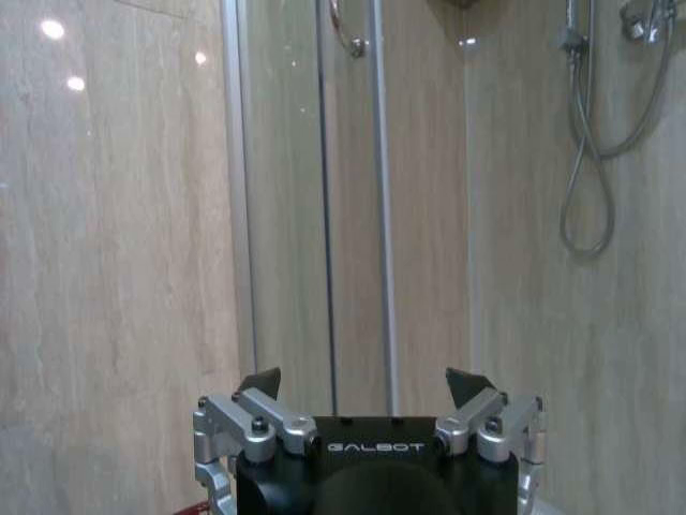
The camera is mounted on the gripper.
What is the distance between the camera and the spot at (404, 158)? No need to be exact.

45 inches

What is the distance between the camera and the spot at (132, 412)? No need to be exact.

28 inches

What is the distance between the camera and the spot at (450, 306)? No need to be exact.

49 inches

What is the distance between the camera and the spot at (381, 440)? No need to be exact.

6 inches

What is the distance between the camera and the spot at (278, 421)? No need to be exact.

6 inches

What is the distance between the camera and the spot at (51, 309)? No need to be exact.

25 inches

